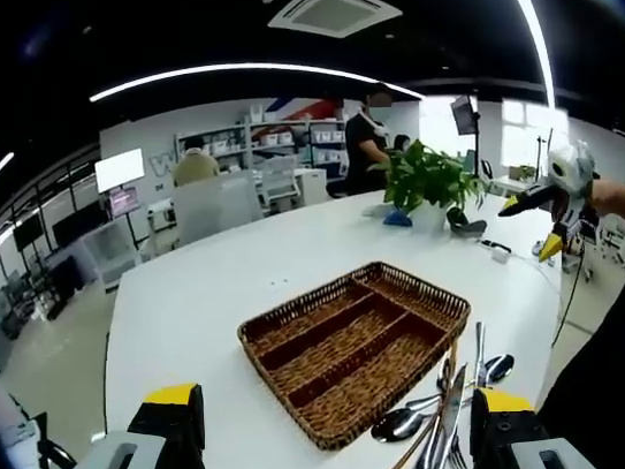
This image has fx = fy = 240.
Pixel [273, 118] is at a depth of 4.59 m.
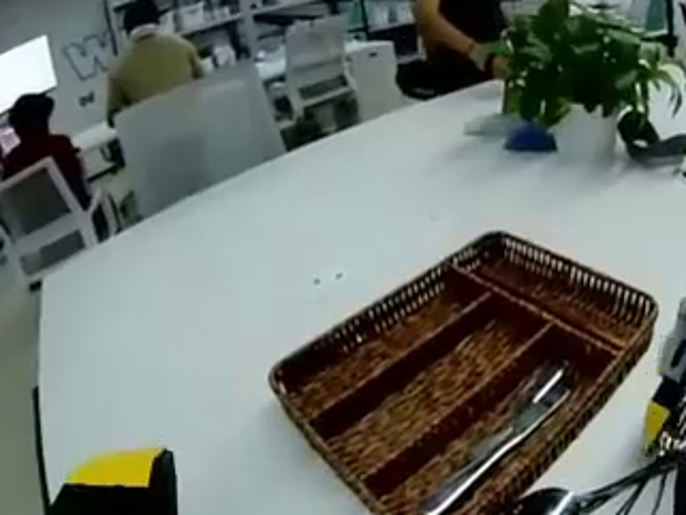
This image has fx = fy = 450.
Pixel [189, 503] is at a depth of 0.38 m.
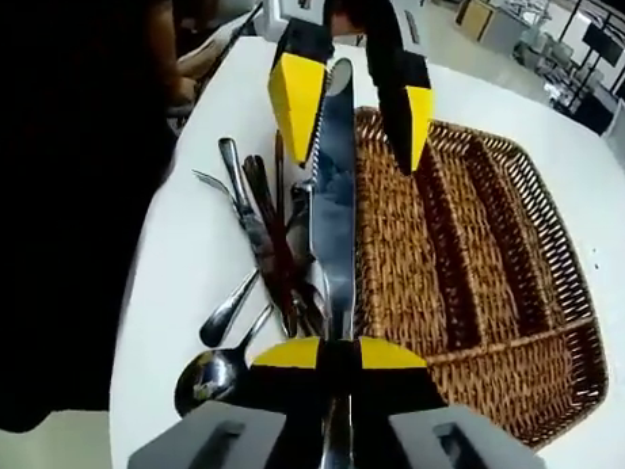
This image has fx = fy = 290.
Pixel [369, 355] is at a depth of 0.10 m.
